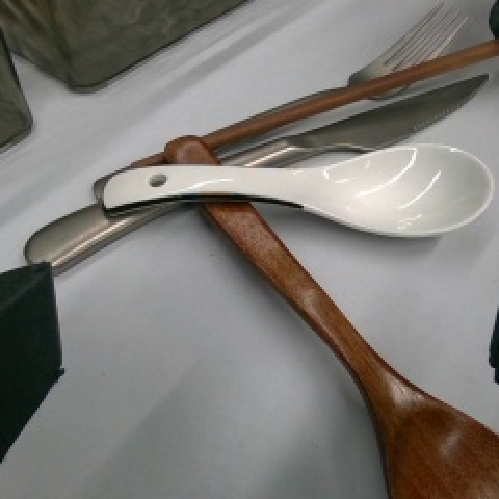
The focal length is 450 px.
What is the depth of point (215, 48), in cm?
23.3
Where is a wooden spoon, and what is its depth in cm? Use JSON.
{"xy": [448, 458], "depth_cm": 10.5}
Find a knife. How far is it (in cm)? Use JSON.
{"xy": [86, 231], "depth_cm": 15.4}
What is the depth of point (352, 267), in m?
0.16
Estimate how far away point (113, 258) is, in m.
0.15
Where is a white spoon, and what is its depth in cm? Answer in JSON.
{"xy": [408, 192], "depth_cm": 16.3}
